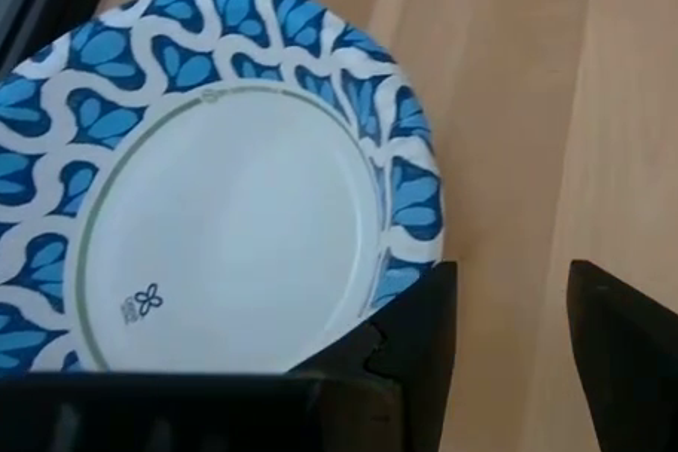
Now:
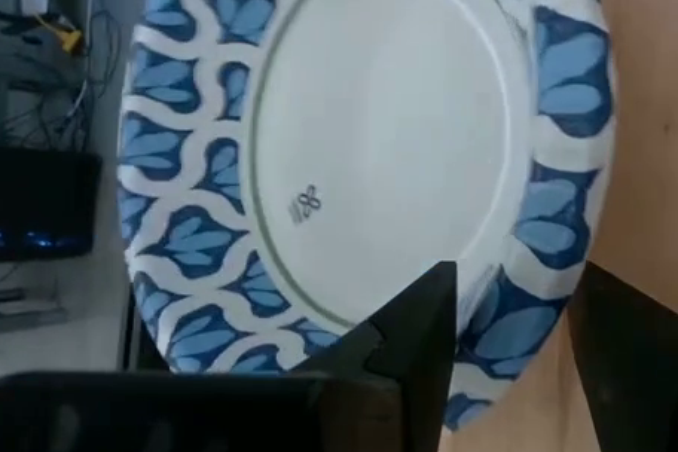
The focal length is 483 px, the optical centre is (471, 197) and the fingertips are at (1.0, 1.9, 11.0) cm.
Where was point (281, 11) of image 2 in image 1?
[147, 123]
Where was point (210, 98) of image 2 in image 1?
[46, 193]
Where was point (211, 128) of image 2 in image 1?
[40, 223]
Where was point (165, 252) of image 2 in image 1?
out of view
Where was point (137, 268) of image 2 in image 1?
out of view
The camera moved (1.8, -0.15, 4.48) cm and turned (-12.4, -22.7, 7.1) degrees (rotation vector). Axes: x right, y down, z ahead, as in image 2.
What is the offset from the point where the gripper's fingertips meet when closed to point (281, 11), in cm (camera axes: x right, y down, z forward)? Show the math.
Same point in image 1: (147, 123)
Lens distortion: small
With the camera's turn undone = (147, 123) rotated by (12.4, 22.7, -7.1) degrees = (356, 57)
Parallax in x = 356 - 281 = 75 px
Pixels from centre = 356 - 471 = -115 px
Depth = (focal length × move right - pixels from centre × move ahead) / parallax = (483 × 1.8 - (-115) × 4.48) / 75 = (869.4 - (-515.2)) / 75 = 1384.6 / 75 = 18.5 cm
Right of the camera = (x - centre x) × depth / focal length = (281 - 471) × 18.5 / 483 = -7.3 cm
Down from the camera = (y - centre y) × depth / focal length = (11 - 197) × 18.5 / 483 = -7.1 cm
Offset = (right, down, depth) - fingertips = (-7.3, -7.1, 18.5) - (1.0, 1.9, 11.0) = (-8.3, -9.0, 7.5) cm
Would the fingertips close on that exact spot? no
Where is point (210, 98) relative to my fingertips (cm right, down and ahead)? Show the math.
Same point in image 1: (46, 193)
Lens distortion: small
With the camera's turn undone = (46, 193) rotated by (12.4, 22.7, -7.1) degrees = (301, 130)
Parallax in x = 301 - 210 = 91 px
Pixels from centre = 301 - 471 = -170 px
Depth = (focal length × move right - pixels from centre × move ahead) / parallax = (483 × 1.8 - (-170) × 4.48) / 91 = (869.4 - (-761.6)) / 91 = 1631 / 91 = 17.9 cm
Right of the camera = (x - centre x) × depth / focal length = (210 - 471) × 17.9 / 483 = -9.7 cm
Down from the camera = (y - centre y) × depth / focal length = (98 - 197) × 17.9 / 483 = -3.7 cm
Offset = (right, down, depth) - fingertips = (-9.7, -3.7, 17.9) - (1.0, 1.9, 11.0) = (-10.7, -5.6, 6.9) cm
Would the fingertips close on that exact spot? no
